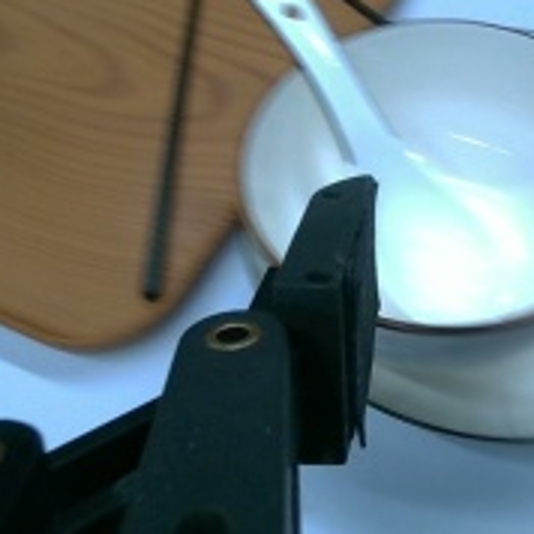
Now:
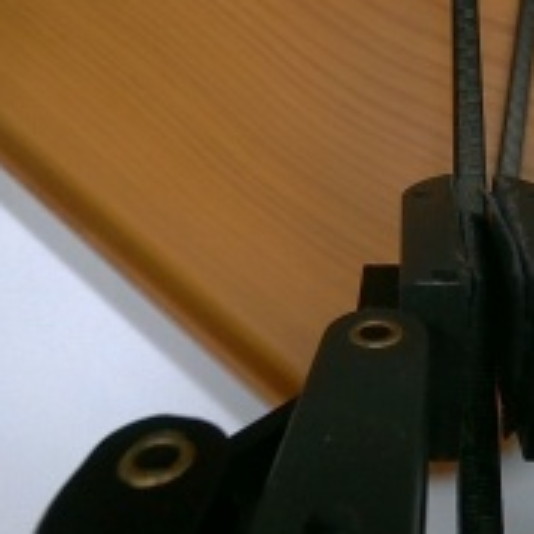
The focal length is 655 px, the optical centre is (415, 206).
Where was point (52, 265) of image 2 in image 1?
out of view
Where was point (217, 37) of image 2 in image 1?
out of view
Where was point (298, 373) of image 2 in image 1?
[34, 322]
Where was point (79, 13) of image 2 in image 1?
out of view
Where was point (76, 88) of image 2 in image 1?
out of view
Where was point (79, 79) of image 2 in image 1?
out of view
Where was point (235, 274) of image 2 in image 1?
out of view
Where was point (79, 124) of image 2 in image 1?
out of view
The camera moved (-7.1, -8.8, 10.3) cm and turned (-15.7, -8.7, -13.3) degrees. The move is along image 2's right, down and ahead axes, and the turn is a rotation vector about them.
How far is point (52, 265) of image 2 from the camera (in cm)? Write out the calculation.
Same point in image 1: out of view, so can't triangulate
Depth by eye ≈ 15.3 cm
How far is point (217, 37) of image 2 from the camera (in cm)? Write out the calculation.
Same point in image 1: out of view, so can't triangulate
Depth by eye ≈ 17.4 cm
